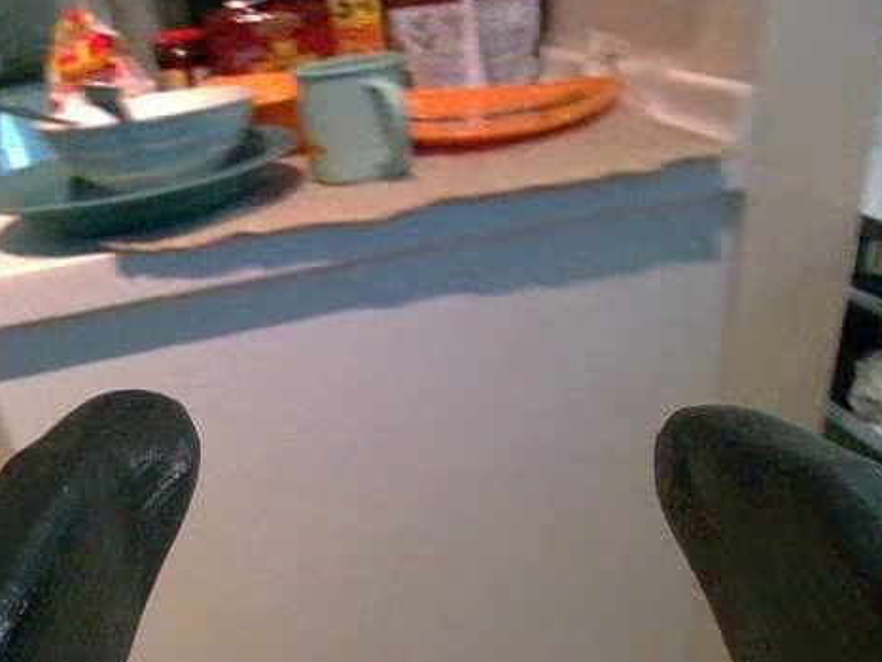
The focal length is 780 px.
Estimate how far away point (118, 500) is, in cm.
8.1
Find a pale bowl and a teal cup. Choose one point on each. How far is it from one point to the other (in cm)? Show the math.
Pale bowl: at (154, 129), depth ≈ 51.1 cm
Teal cup: at (352, 118), depth ≈ 54.6 cm
Gap across the image ≈ 13.2 cm
Depth gap = 54.6 - 51.1 = 3.5 cm
Straight-line distance = sqrt(gap across the image^2 + depth gap^2) = sqrt(13.2^2 + 3.5^2) = 13.7 cm
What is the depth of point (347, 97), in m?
0.539
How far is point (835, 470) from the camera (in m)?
0.073
